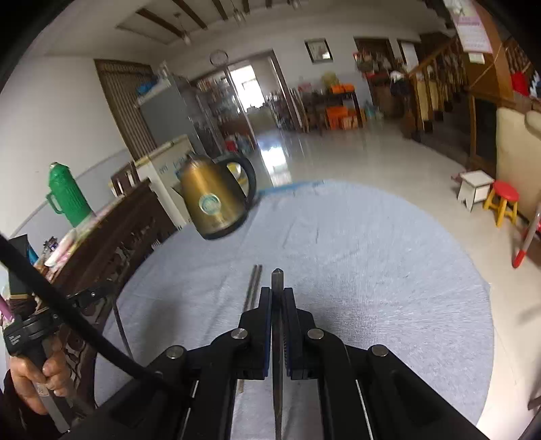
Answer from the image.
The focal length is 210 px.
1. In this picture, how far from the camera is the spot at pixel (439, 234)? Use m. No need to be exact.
roughly 0.32m
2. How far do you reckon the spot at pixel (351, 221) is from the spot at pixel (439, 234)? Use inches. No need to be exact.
roughly 8in
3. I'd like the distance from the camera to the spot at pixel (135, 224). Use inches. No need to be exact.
roughly 27in
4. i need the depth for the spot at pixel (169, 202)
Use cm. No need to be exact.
roughly 160cm
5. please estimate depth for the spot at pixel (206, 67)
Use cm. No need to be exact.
roughly 305cm
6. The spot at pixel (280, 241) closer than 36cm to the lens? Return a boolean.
false
